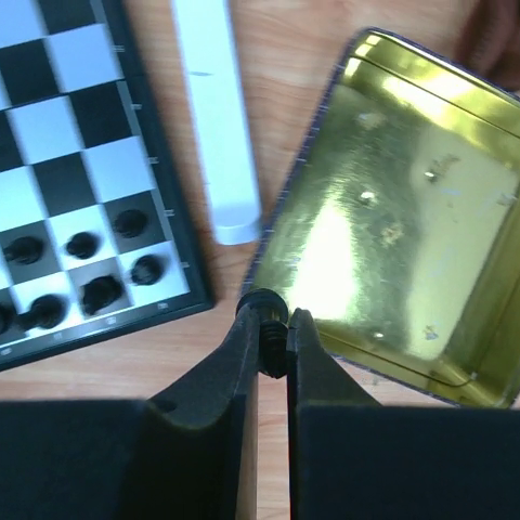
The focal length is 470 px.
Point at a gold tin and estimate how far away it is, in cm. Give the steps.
Position in the image: (450, 190)
Endpoints: (365, 366), (495, 87)
Apparent size = √((495 - 365)² + (366 - 87)²) = 308 px
Real size ≈ 18.7 cm
Depth = focal length × real size / apparent size = 470 × 18.7 / 308 = 28.5 cm
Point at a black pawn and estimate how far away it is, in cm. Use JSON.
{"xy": [83, 243], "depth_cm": 26.8}
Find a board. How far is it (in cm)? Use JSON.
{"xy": [7, 148], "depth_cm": 26.2}
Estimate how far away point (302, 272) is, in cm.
30.3
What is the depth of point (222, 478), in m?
0.055
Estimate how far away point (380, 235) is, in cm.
30.6
